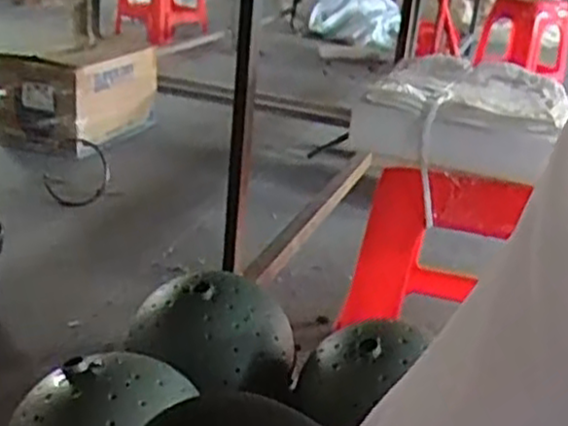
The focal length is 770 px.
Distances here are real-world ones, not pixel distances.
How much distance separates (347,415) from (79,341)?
0.942 m

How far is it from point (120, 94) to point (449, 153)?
1.767 meters

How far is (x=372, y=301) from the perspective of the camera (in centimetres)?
108.4

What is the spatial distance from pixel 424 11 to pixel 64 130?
1.103m

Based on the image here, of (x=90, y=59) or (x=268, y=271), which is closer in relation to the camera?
(x=268, y=271)

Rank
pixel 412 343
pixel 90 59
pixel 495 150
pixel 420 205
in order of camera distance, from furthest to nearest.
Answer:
pixel 90 59, pixel 420 205, pixel 495 150, pixel 412 343

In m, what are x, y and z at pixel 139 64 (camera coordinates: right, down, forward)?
(-0.447, -0.460, 2.404)

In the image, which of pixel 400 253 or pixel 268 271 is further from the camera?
pixel 268 271

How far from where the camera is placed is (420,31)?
2264 mm

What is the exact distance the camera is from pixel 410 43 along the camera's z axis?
7.073 feet

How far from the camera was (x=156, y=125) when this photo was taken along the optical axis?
2.335 metres

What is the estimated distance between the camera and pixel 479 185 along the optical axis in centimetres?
99.1

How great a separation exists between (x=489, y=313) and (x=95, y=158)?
7.385 ft

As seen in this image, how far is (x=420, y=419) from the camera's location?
12.66 inches

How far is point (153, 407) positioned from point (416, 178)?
0.485 meters

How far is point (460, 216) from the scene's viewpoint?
1011 mm

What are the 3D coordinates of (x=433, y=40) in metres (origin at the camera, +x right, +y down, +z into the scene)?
(0.466, -0.539, 2.379)

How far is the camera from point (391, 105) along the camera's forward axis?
0.958 meters

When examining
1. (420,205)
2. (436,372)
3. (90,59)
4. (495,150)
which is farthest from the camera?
(90,59)

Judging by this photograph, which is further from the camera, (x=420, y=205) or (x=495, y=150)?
(x=420, y=205)

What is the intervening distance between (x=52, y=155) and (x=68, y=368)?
1.573 metres

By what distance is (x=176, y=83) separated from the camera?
266.2 centimetres

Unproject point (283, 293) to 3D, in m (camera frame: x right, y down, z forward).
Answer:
(-0.001, 0.166, 1.594)
